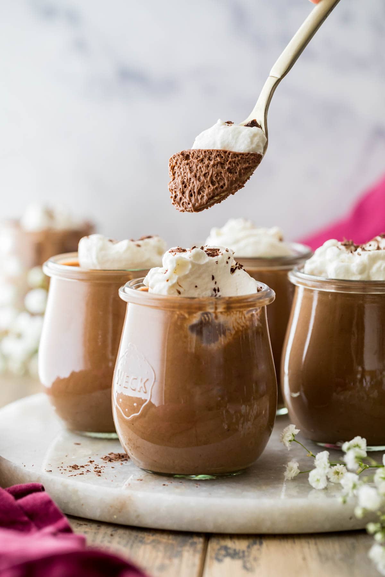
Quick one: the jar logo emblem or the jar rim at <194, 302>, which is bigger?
The jar rim.
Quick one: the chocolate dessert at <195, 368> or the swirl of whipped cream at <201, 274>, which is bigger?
The chocolate dessert.
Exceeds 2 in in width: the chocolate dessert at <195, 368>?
Yes.
